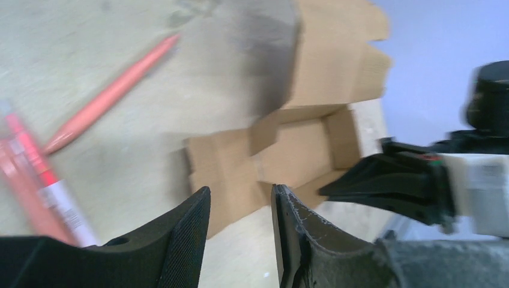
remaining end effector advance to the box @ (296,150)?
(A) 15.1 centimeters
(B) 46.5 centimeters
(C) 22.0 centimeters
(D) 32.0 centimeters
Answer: (A) 15.1 centimeters
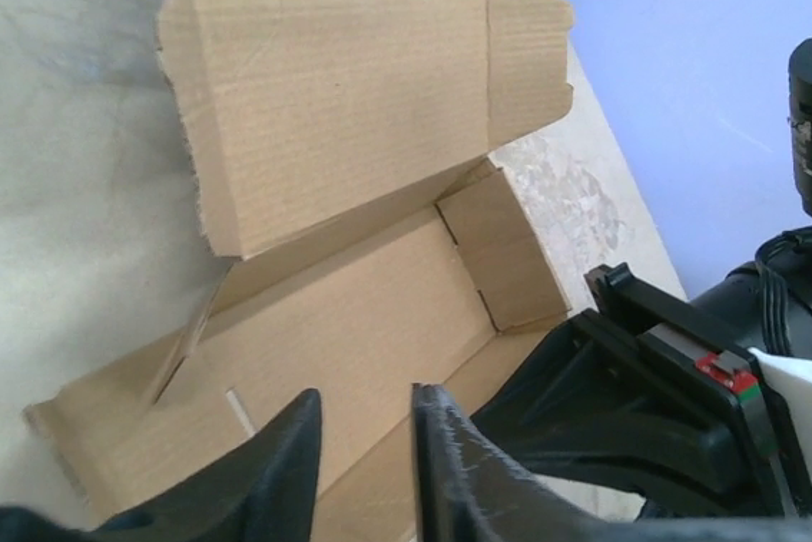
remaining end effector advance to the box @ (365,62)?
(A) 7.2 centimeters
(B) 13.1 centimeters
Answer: (B) 13.1 centimeters
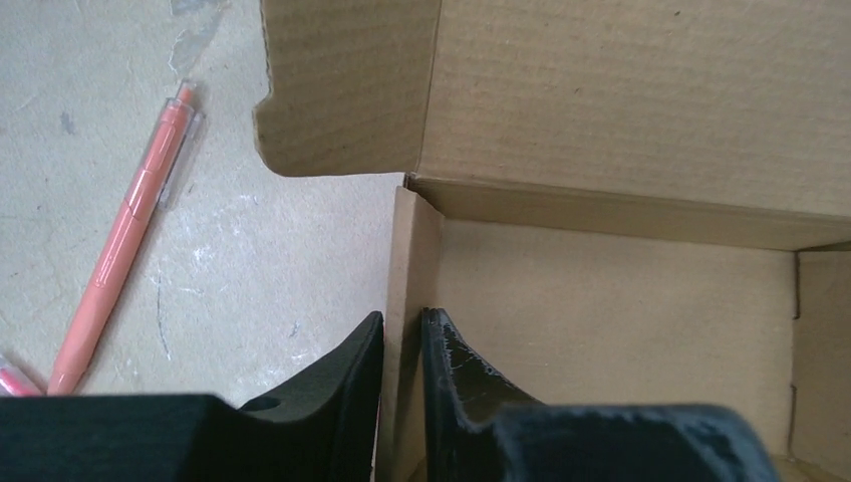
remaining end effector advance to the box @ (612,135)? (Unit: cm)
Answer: 1.8 centimeters
